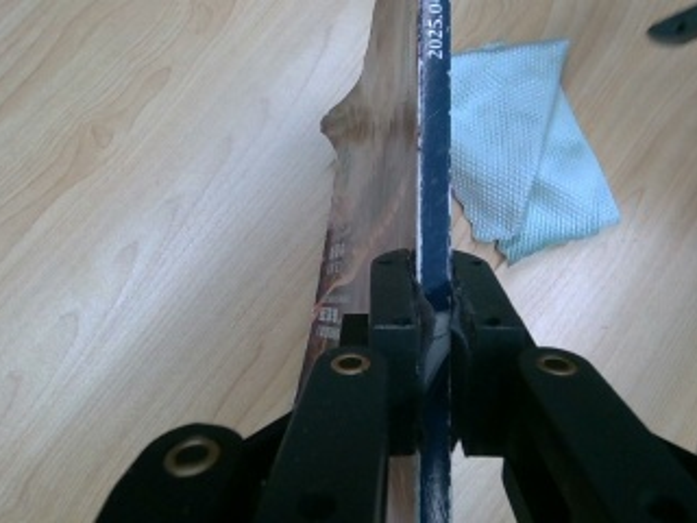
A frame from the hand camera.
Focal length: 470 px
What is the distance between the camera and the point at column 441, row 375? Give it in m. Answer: Somewhere near 0.083 m.
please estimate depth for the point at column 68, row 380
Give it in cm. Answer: I'd say 26.8 cm.
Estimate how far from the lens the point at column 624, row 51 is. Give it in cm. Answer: Approximately 31.9 cm.
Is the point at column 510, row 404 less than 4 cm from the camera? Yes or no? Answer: no
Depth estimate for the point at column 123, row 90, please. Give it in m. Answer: 0.295 m, roughly.
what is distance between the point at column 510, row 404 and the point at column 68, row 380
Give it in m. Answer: approx 0.267 m
